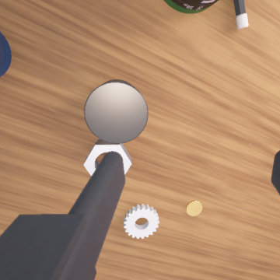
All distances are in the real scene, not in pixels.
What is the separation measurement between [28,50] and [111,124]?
111 mm

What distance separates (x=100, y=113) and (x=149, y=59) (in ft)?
0.296

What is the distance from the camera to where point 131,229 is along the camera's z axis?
0.886 ft

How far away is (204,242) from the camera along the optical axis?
294mm

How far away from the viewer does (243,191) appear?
0.917 ft

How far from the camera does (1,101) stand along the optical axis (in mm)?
234

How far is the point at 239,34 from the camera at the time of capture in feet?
0.759

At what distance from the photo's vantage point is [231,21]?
22.8cm

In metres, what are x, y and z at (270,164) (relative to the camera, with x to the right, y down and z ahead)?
(0.159, 0.030, 0.273)

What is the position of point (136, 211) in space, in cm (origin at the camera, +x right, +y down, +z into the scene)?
(-0.3, 7.7, 26.5)

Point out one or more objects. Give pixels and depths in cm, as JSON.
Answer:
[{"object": "nut", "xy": [105, 148], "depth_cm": 23.1}, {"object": "gear", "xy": [137, 214], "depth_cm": 26.6}, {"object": "cylinder", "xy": [116, 112], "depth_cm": 17.6}, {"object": "coin", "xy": [194, 208], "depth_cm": 27.7}]

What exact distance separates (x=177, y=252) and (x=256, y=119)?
189 mm

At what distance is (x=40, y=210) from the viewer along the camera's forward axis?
0.265 m

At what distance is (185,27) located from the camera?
0.744 feet

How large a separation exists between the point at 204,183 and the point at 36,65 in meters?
0.206
